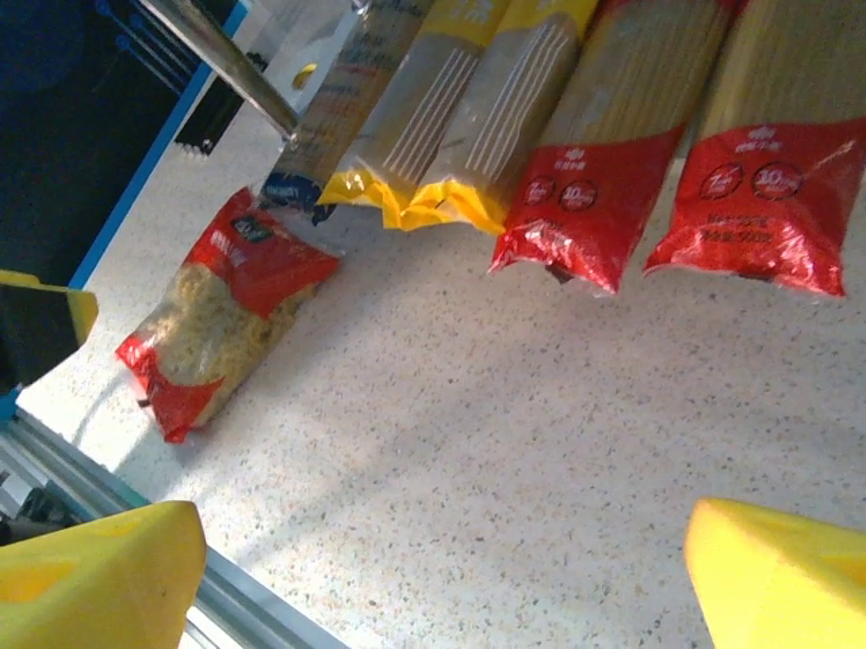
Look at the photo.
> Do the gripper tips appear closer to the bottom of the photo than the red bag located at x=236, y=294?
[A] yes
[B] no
A
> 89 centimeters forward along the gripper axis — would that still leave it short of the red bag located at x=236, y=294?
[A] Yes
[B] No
B
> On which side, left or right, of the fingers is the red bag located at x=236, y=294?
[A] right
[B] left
B
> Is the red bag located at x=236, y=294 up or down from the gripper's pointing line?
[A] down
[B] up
A
